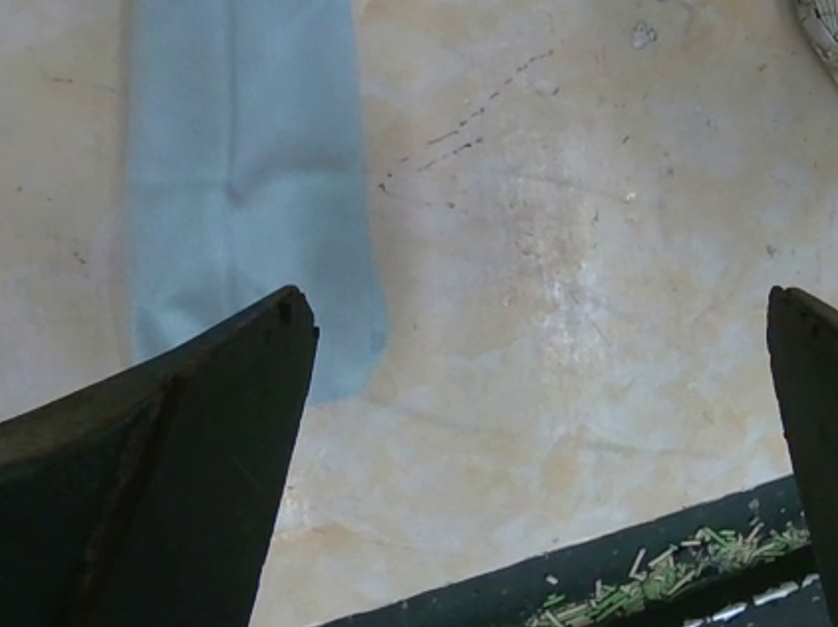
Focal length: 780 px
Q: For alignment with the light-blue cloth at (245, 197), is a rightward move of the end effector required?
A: no
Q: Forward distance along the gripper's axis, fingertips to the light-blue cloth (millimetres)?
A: 56 millimetres forward.
